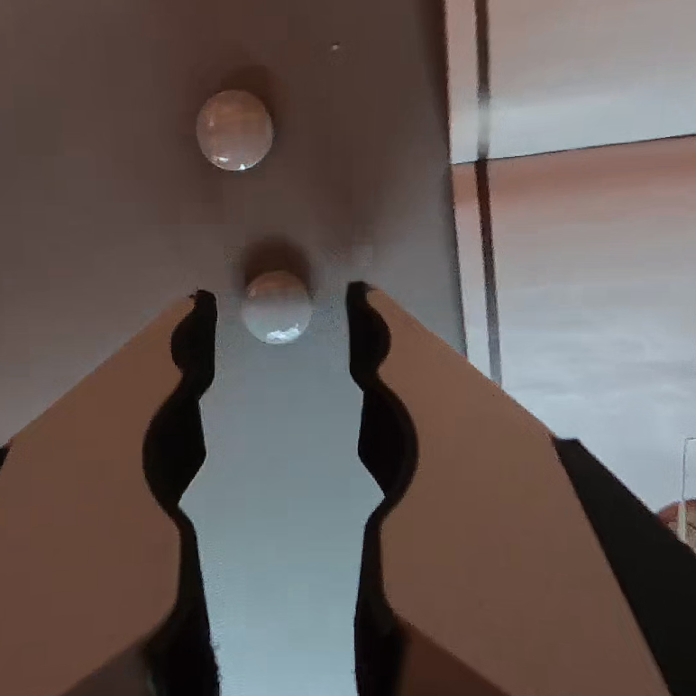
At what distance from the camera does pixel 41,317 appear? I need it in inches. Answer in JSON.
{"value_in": 6.6}
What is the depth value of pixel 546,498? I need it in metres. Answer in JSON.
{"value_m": 0.088}
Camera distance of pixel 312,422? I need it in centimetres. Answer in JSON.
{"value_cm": 17.1}
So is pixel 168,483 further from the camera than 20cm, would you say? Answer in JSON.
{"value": false}
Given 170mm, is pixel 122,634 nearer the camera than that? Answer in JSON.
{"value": true}
